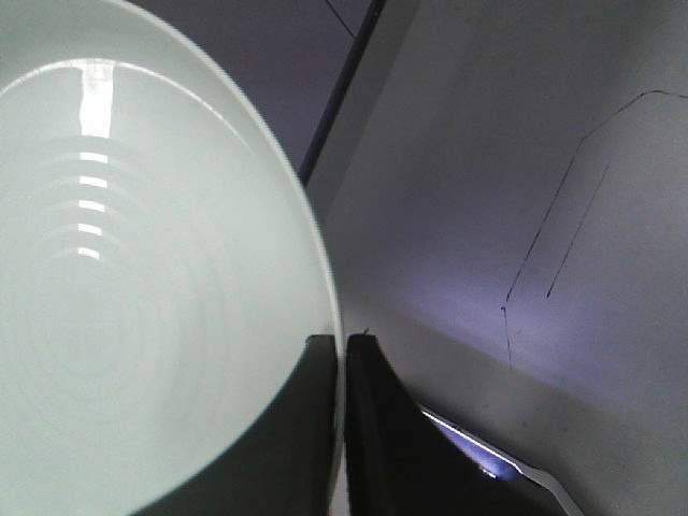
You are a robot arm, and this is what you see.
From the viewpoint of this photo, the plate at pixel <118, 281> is 15.1 cm away.
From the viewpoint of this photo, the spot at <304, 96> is 113.5 cm away.
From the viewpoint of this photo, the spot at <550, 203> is 105.0 cm away.
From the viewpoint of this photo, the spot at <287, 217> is 13.6 cm away.
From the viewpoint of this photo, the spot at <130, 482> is 15.1 cm away.
